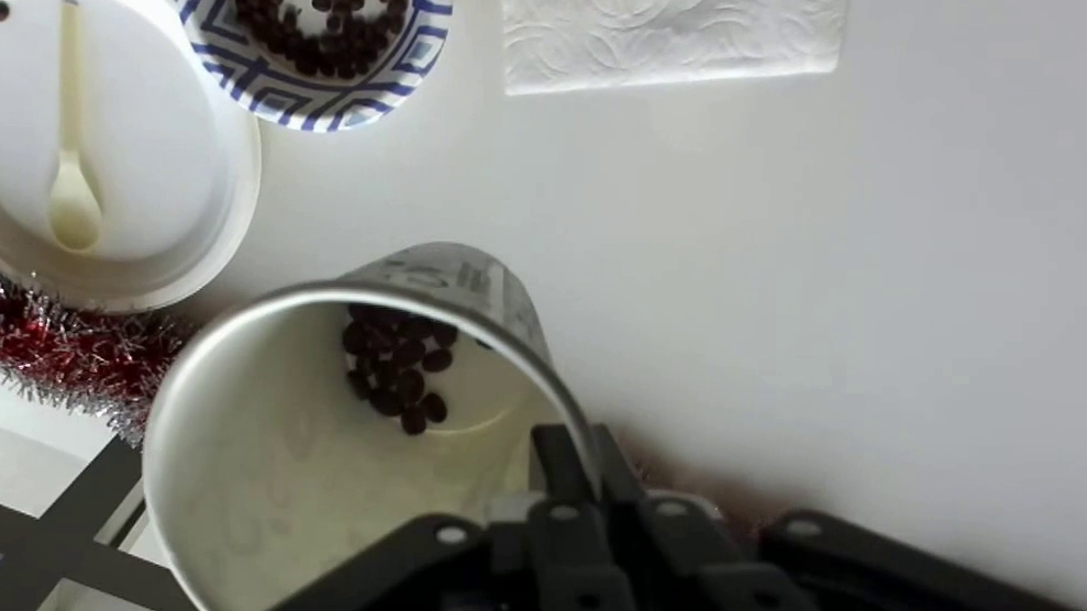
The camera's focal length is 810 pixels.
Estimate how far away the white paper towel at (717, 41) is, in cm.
43.9
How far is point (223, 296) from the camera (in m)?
0.55
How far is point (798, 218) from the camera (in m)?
0.48
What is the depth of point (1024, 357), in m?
0.51
